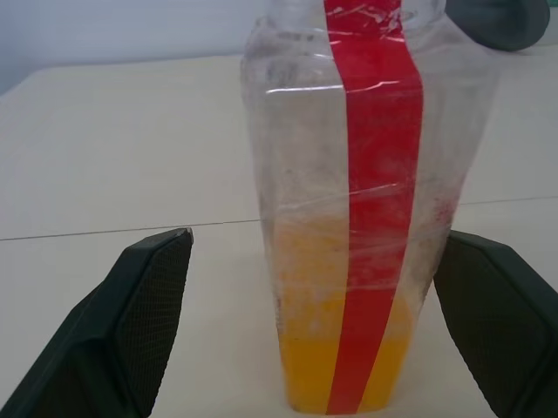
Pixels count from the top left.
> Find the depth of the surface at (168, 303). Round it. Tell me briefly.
It's about 8 centimeters away.
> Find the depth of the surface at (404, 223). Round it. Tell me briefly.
It's about 7 centimeters away.
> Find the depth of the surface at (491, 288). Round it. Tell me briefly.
It's about 7 centimeters away.
